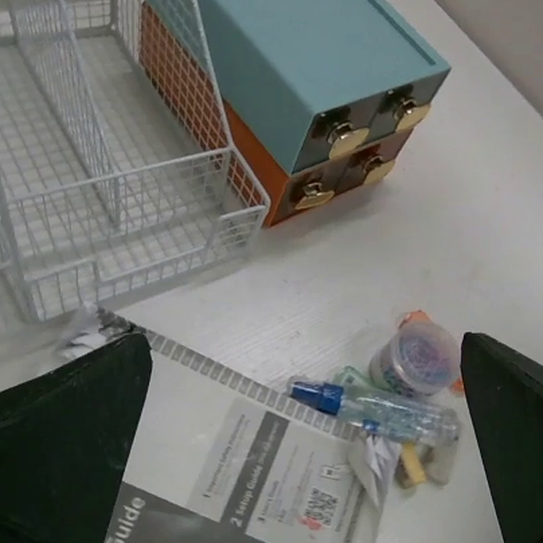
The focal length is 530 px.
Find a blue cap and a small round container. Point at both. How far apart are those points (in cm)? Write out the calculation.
Blue cap: at (323, 397), depth ≈ 39.7 cm
Small round container: at (418, 363), depth ≈ 42.0 cm
Offset in the image plane ≈ 7.9 cm
Depth offset = 42.0 - 39.7 = 2.3 cm
Total distance = √(offset in the image plane² + depth offset²) = √(7.9² + 2.3²) = 8.2 cm
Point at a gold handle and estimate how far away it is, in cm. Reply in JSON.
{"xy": [343, 139], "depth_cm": 40.3}
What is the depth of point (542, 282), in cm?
57.2
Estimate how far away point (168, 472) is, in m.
0.354
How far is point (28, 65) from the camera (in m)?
0.500
